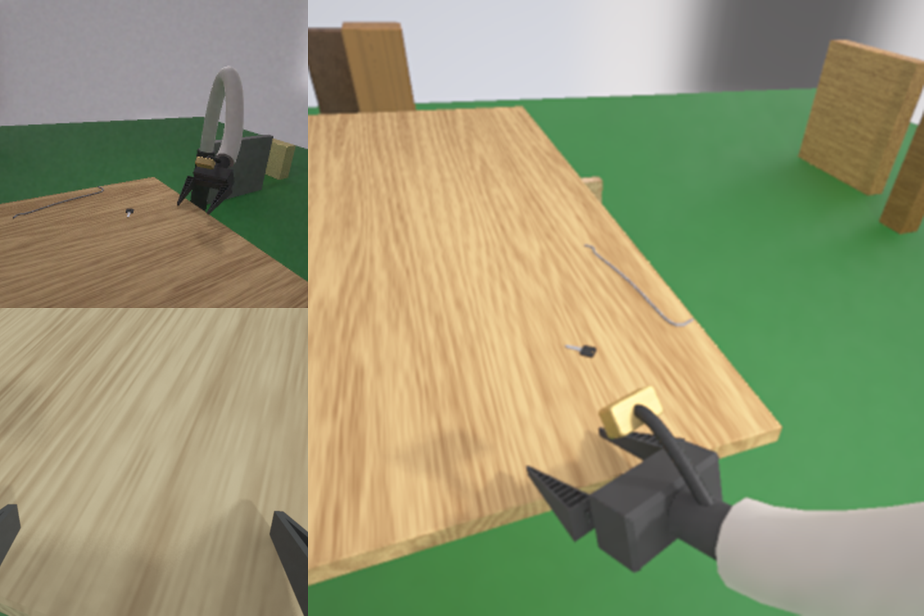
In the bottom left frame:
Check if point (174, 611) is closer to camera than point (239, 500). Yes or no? yes
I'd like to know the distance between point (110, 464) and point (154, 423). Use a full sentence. distance from point (110, 464) to point (154, 423) is roughly 1.4 in
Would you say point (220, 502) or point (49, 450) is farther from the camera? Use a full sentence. In terms of distance to the camera, between point (220, 502) and point (49, 450) the larger belongs to point (49, 450).
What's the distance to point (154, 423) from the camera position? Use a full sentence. Looking through the camera, point (154, 423) is about 7.4 in away.
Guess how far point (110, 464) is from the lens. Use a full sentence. The distance from the camera to point (110, 464) is 6.7 in.
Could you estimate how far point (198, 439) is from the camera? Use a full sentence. The camera is separated from point (198, 439) by 6.9 in.
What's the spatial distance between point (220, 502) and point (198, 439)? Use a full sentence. The 3D distance between point (220, 502) and point (198, 439) comes to 1.6 in.
